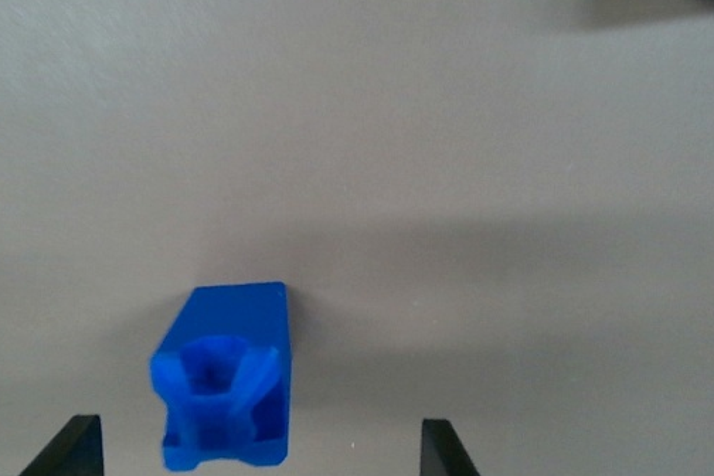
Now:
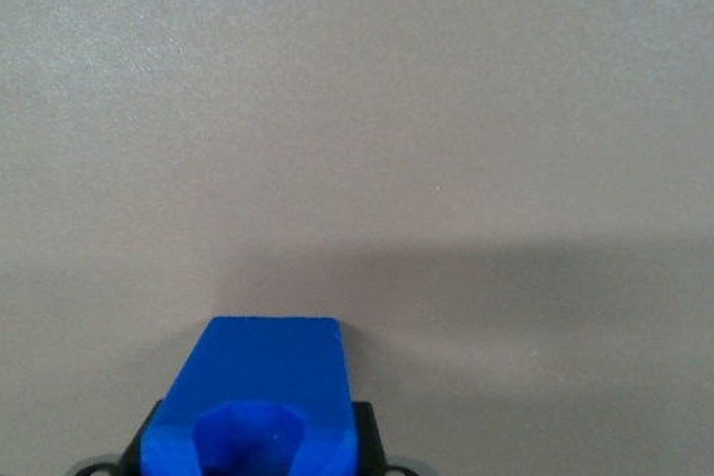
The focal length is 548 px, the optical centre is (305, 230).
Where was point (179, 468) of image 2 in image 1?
[177, 373]
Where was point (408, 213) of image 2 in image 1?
[332, 206]
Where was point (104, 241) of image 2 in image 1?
[111, 233]
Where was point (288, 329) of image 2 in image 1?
[247, 292]
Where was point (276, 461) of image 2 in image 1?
[238, 372]
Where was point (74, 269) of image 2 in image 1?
[90, 254]
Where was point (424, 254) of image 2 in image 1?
[344, 235]
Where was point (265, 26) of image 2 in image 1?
[224, 74]
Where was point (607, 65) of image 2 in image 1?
[468, 99]
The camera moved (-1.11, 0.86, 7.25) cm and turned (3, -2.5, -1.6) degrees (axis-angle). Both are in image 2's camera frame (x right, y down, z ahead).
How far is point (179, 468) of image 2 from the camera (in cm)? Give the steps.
Same point in image 1: (177, 373)
Lens distortion: small
Without the rotation = (177, 373) rotated by (-3, 2.5, 1.6) degrees = (196, 399)
Parallax in y = 399 - 468 = -69 px
Pixels from centre = 399 - 230 = 169 px
Depth = (focal length × move down - pixels from centre × move ahead) / parallax = (548 × 0.86 - 169 × 7.25) / (-69) = (471.28 - 1225.25) / (-69) = -753.97 / (-69) = 10.9 cm
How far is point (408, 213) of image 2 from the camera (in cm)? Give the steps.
Same point in image 1: (332, 206)
Lens distortion: small
Without the rotation = (332, 206) rotated by (-3, 2.5, 1.6) degrees = (356, 236)
Parallax in x = 356 - 408 = -52 px
Pixels from centre = 356 - 305 = 51 px
Depth = (focal length × move right - pixels from centre × move ahead) / parallax = (548 × (-1.11) - 51 × 7.25) / (-52) = (-608.28 - 369.75) / (-52) = -978.03 / (-52) = 18.8 cm
